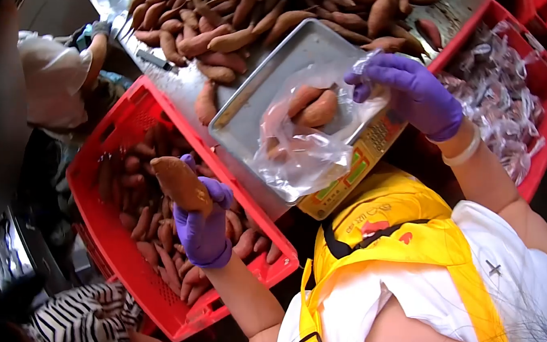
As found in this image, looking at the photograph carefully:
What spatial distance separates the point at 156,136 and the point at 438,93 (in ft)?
2.493

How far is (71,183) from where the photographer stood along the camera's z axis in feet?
1.958

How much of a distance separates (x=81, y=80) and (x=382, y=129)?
793 mm

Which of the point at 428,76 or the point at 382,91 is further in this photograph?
the point at 382,91

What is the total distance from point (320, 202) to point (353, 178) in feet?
0.311

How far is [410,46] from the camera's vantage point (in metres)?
0.513

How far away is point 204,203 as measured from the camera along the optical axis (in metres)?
0.277

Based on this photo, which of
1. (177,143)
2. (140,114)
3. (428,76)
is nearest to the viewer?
(428,76)

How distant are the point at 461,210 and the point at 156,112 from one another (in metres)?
0.742

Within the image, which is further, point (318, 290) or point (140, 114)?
point (140, 114)

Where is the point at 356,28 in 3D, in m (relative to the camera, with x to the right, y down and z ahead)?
(0.216, -0.364, 0.539)

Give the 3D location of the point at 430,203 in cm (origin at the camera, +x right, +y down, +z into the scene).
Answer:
(27.8, 6.0, 37.5)

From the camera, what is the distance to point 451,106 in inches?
8.67

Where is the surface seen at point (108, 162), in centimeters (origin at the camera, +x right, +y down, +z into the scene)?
(-51.8, -2.5, 65.9)

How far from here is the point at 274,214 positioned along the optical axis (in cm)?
61.5

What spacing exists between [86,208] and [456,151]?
35.66 inches

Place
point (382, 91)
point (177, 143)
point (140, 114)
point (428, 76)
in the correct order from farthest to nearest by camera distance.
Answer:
point (177, 143) → point (140, 114) → point (382, 91) → point (428, 76)

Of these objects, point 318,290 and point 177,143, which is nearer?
point 318,290

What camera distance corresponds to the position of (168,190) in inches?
9.76

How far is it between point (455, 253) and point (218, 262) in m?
0.319

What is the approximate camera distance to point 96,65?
55.3 cm

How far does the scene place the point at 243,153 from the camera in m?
0.511

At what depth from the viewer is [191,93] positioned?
64.4 cm
